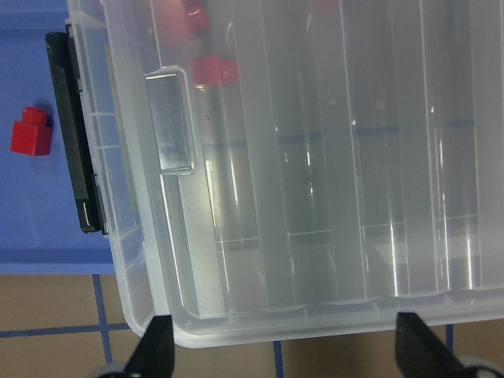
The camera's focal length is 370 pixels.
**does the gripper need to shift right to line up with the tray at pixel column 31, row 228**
nope

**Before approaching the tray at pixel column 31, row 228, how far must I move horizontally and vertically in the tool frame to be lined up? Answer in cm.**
left by 31.0 cm / down by 3.0 cm

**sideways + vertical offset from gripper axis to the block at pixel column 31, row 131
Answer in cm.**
left by 28.2 cm / up by 9.6 cm

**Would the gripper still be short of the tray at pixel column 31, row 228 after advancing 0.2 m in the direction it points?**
yep

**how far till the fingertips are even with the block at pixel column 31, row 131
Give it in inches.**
around 11.4 in

